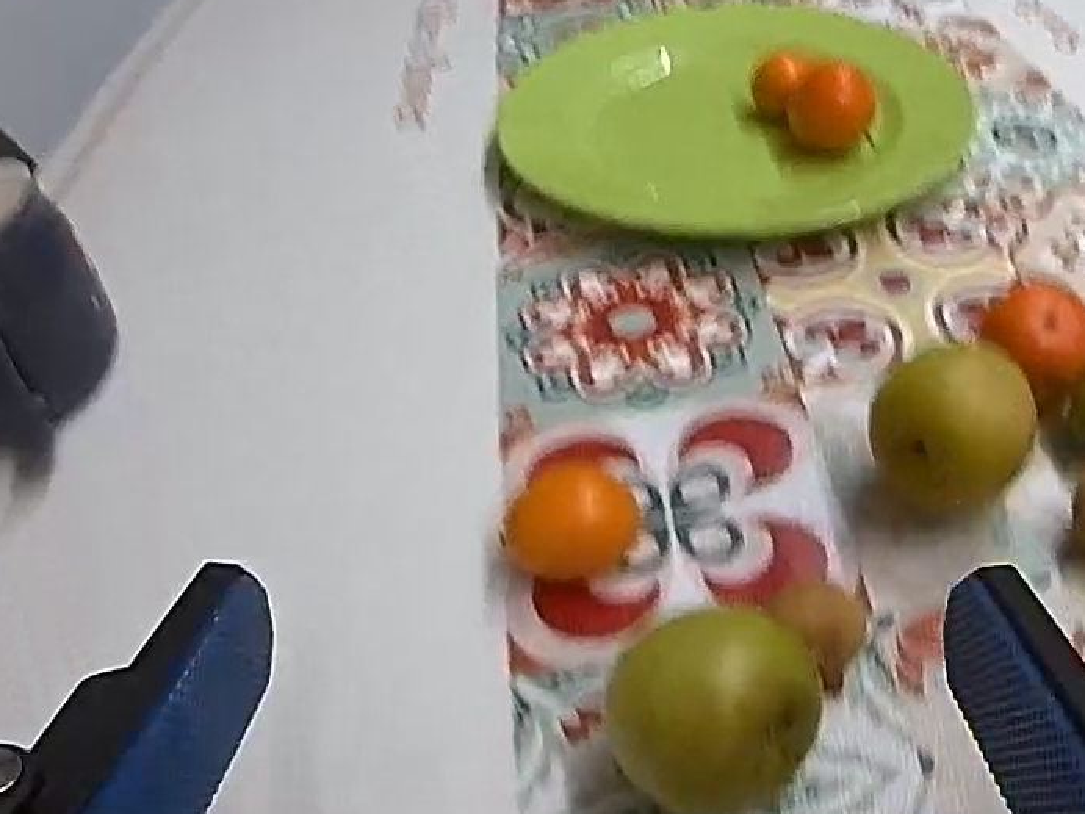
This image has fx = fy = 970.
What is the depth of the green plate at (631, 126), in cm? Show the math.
Physical size ≈ 21.6 cm
Edge pixels: (498, 122), (974, 122)
Apparent size = 974 − 498 = 476 px
Depth = focal length × physical size ÷ apparent size = 970 × 21.6 ÷ 476 = 44.0 cm
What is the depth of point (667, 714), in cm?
18.8
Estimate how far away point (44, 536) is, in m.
0.297
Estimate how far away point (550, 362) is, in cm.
34.0
